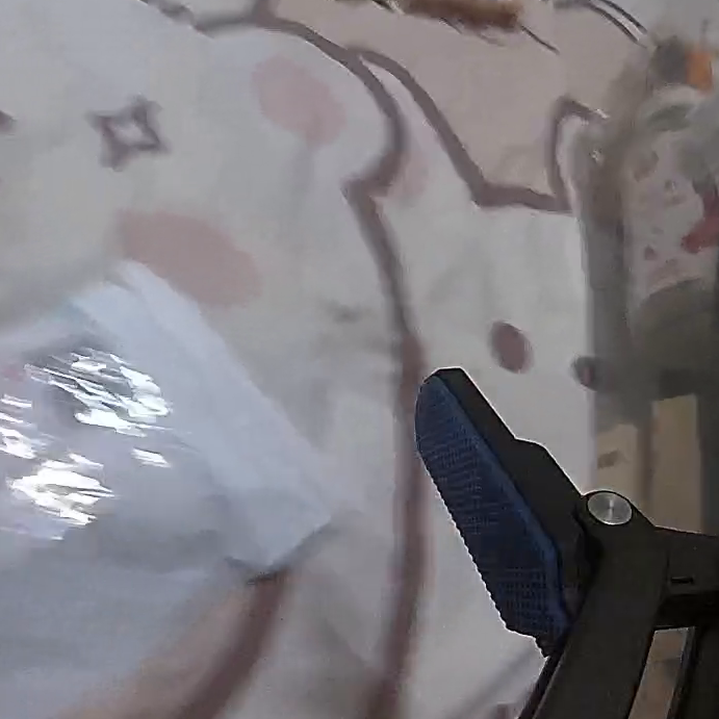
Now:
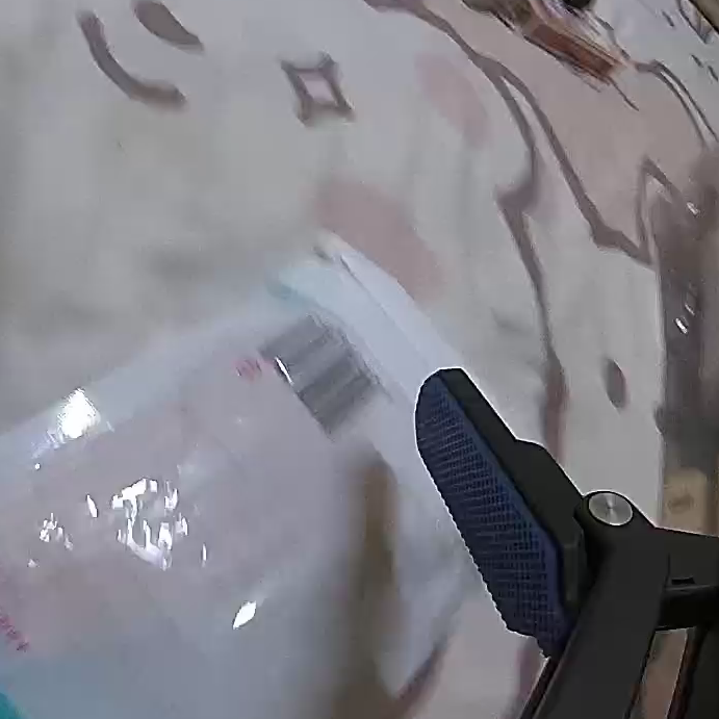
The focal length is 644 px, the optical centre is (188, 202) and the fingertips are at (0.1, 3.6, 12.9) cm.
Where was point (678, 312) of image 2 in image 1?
[605, 254]
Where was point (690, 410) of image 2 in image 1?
[622, 357]
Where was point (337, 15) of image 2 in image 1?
[161, 53]
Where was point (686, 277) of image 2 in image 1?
[610, 215]
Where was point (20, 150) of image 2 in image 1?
out of view
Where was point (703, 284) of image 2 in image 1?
[623, 219]
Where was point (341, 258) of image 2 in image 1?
[133, 281]
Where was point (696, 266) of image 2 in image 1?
[618, 201]
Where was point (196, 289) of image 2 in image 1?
out of view
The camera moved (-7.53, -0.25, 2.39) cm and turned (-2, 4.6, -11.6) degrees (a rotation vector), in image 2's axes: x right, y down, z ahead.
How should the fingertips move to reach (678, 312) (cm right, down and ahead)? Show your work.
Match in image 1: (605, 254)
Lens distortion: too large to triangulate
Estimated depth ≈ 23.7 cm
Right of the camera ≈ 23.3 cm
Down from the camera ≈ 5.2 cm
From the fingertips = (right, down, depth) − fingertips = (23.3, 5.2, 23.7) − (0.1, 3.6, 12.9) = (23.2, 1.6, 10.8) cm
If I closed now, would that point be between the fingertips? no
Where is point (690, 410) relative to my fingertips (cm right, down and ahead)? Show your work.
Match in image 1: (622, 357)
Lens distortion: too large to triangulate
Estimated depth ≈ 20.3 cm
Right of the camera ≈ 21.6 cm
Down from the camera ≈ 8.9 cm
From the fingertips = (right, down, depth) − fingertips = (21.6, 8.9, 20.3) − (0.1, 3.6, 12.9) = (21.5, 5.3, 7.4) cm
If I closed now, would that point be between the fingertips? no
